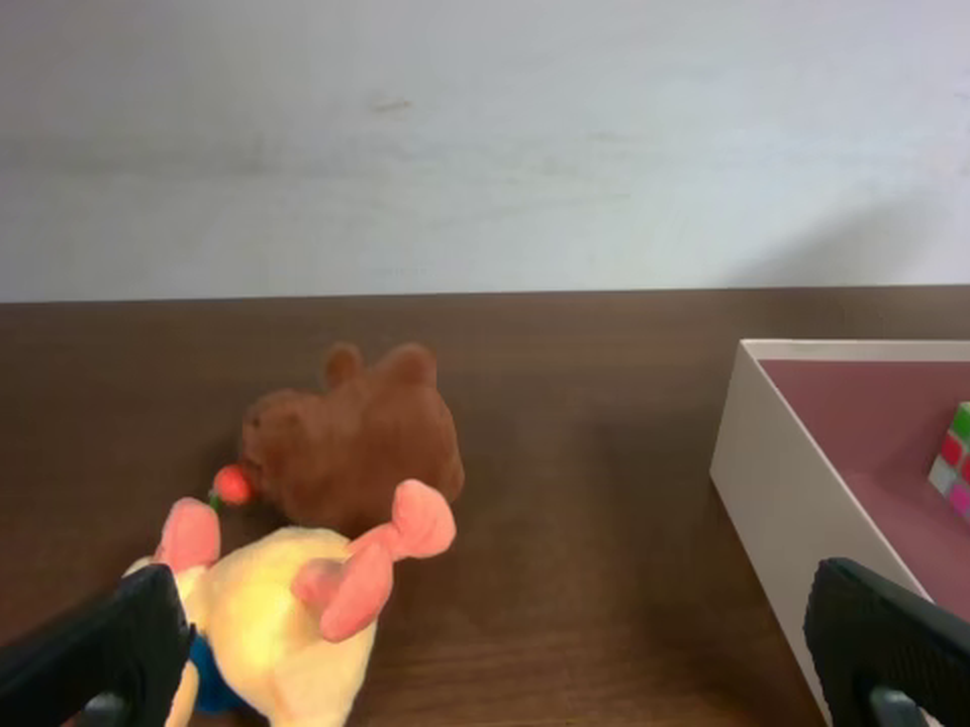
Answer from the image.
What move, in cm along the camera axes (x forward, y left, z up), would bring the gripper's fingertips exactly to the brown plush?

(22.8, 6.9, -0.2)

